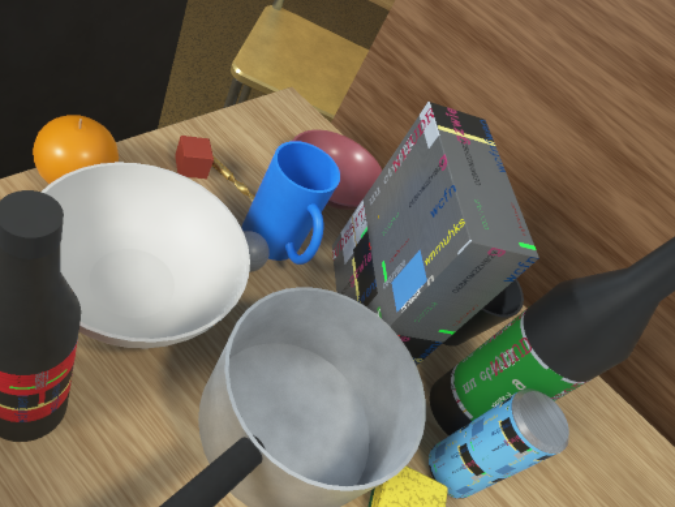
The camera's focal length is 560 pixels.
- What's the camera's distance to the mug located at (292, 203)? In centimeters, please. Digits only.
= 55.3
- Let me know the depth of the can located at (499, 443). In centimeters, please. Digits only.
= 46.2
- What is the distance between the camera and the bottle located at (26, 322)? In centimeters, please. Digits only.
= 29.8
- By what amount is the surface at (536, 4) deeper than the surface at (254, 184)? In centimeters, please. Digits only.
= 11.2
- For this image, determine the depth of the surface at (477, 210). In centimeters, please. Digits only.
= 44.3
- How far off is the surface at (181, 421) from whoever took this picture? In centimeters, please. Digits only.
= 46.7
- depth of the surface at (527, 194) relative to the surface at (127, 181), how much more
In centimeters, please. Digits only.
= 37.0
